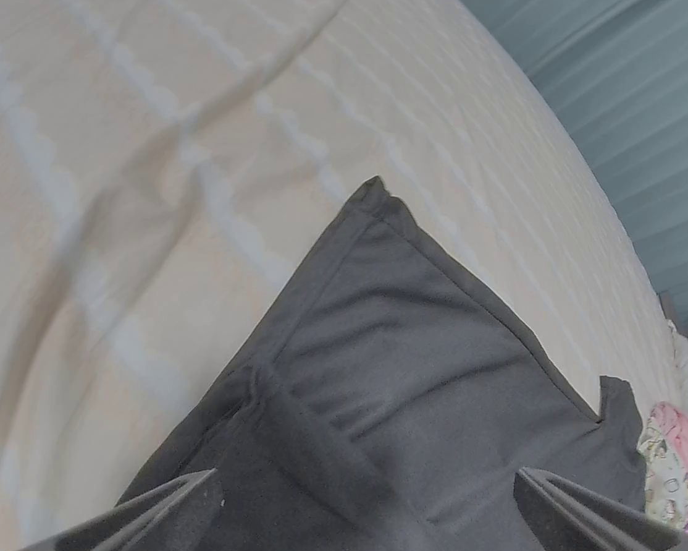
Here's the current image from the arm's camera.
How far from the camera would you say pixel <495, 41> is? 0.890 m
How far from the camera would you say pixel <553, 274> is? 0.362 m
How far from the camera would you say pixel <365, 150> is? 0.248 m
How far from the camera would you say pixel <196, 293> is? 0.144 m
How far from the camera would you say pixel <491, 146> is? 0.409 m
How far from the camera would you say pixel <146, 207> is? 0.133 m
